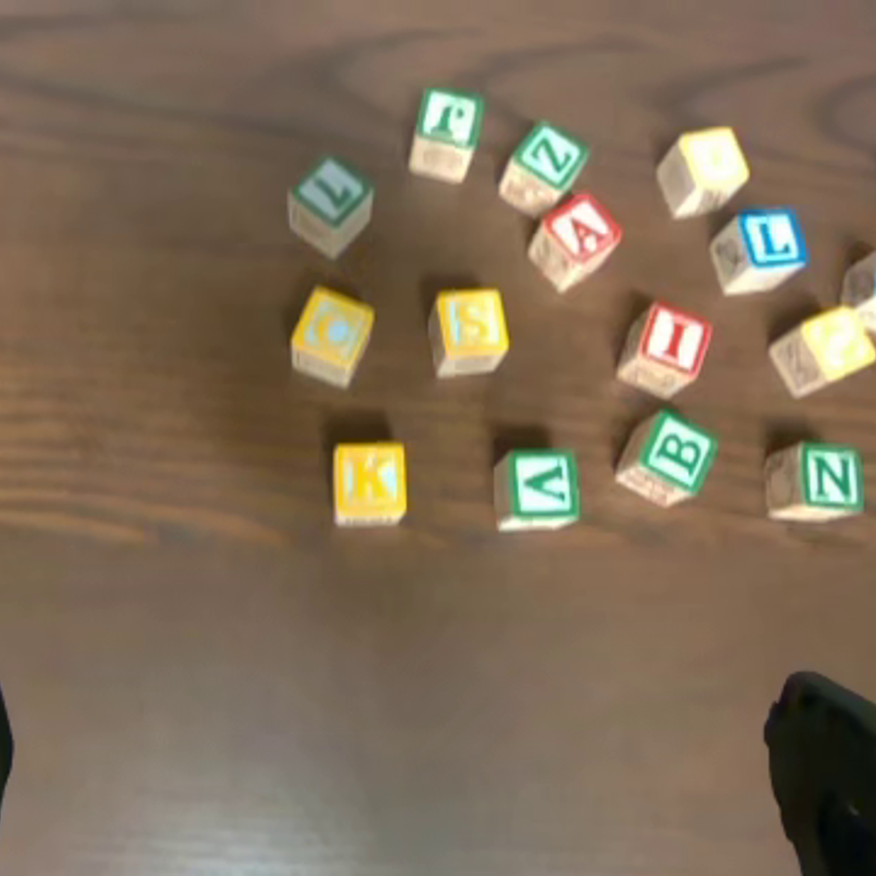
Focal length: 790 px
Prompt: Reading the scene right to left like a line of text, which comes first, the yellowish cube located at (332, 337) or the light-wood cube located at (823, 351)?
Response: the light-wood cube

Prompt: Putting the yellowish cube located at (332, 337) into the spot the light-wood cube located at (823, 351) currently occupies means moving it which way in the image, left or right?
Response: right

